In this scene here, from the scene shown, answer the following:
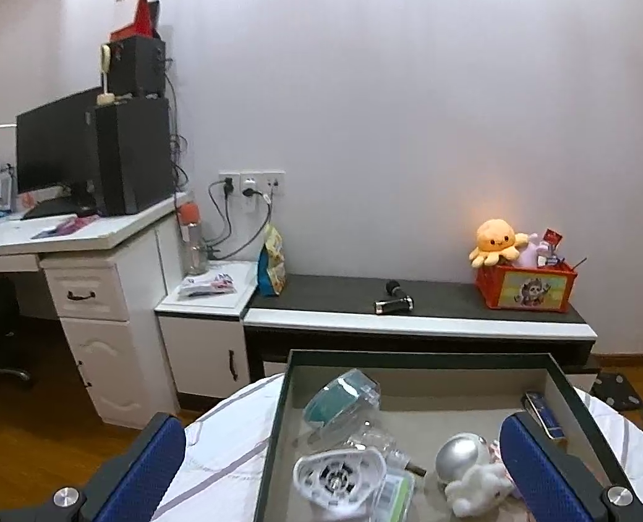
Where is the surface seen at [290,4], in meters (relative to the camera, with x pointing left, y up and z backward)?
(0.120, 0.917, -1.125)

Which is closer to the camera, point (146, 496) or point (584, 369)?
point (146, 496)

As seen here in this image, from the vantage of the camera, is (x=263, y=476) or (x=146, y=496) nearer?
(x=146, y=496)

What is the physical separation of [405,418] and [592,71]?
149.5 cm

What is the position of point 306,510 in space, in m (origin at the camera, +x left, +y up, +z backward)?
(0.014, -0.191, -0.248)

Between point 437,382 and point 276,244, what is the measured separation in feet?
3.216

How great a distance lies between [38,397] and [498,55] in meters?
2.289

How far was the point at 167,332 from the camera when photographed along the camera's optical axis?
116.9 cm

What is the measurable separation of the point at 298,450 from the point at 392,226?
1.140 metres

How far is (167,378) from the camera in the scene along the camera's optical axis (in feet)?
3.996

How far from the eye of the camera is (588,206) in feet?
4.081

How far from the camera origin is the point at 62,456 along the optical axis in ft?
3.289

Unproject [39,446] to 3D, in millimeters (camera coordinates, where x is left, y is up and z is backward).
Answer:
(1088, -655, -1021)

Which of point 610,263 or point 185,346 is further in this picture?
point 610,263

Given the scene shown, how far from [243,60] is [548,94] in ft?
3.620

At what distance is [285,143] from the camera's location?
1.310 metres

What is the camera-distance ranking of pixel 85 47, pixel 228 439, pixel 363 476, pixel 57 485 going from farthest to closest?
pixel 85 47 > pixel 57 485 > pixel 228 439 > pixel 363 476

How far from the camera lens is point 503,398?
360 millimetres

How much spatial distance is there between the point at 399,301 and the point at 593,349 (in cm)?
113.1

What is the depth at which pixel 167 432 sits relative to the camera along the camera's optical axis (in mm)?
91

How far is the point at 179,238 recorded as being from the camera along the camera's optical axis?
1320mm

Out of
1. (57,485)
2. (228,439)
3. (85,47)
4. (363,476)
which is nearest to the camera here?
(363,476)

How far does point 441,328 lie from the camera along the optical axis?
109.2cm
